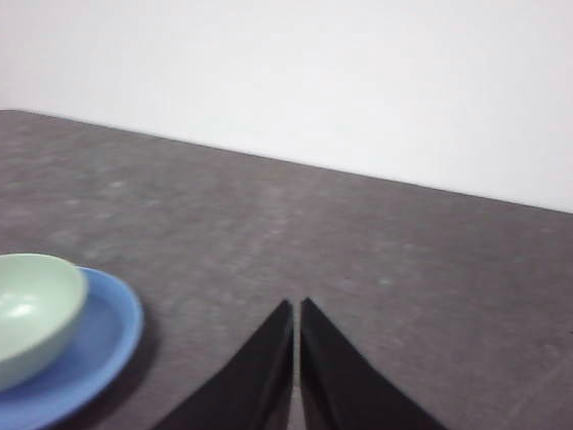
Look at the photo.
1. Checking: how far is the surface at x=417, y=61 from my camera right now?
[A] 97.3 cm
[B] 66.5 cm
B
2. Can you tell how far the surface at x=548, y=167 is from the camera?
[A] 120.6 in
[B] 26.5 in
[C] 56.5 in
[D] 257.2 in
B
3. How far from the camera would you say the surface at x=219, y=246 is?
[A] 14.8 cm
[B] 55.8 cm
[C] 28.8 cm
B
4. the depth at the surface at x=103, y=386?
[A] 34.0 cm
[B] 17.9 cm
A
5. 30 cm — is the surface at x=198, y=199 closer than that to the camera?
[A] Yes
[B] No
B
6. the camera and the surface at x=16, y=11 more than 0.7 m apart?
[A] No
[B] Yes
B
